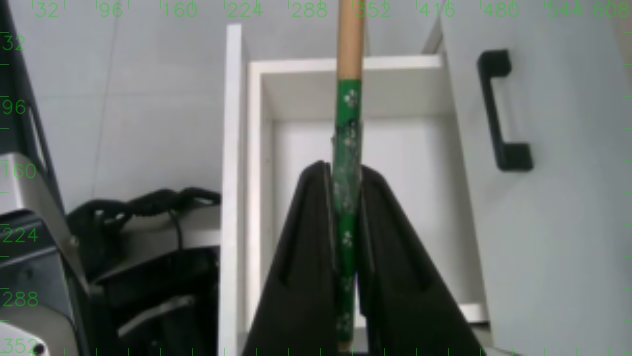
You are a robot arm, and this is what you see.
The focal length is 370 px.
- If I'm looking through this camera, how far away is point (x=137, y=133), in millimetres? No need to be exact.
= 1053
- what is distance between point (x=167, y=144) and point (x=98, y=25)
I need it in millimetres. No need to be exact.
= 486
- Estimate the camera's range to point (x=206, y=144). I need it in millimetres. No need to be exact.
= 1030
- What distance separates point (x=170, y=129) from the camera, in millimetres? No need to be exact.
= 1050
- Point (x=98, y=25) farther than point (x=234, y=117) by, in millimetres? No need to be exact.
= 744
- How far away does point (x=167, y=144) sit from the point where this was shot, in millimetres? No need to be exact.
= 1037
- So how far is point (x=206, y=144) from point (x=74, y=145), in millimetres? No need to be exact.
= 383
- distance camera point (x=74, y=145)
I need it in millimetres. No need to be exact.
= 1053
